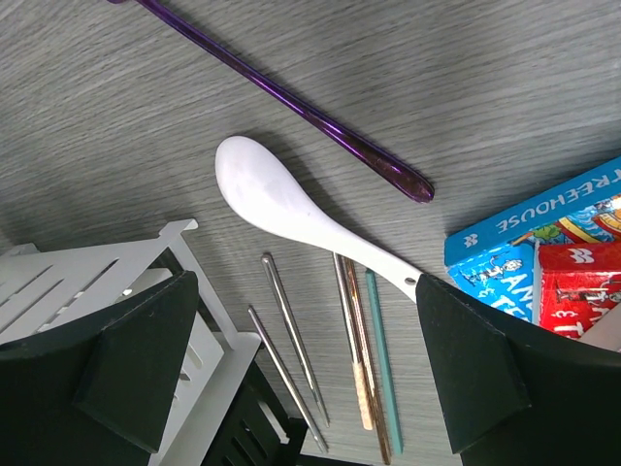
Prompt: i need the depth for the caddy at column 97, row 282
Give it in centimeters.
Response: 19.5

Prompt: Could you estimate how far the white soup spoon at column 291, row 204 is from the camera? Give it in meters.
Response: 0.178

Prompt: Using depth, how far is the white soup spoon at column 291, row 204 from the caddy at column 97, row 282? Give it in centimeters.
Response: 11.0

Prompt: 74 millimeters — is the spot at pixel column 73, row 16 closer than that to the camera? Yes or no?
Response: no

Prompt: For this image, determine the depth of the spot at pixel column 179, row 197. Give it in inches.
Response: 8.6

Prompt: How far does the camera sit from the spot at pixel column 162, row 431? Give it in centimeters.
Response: 11.6

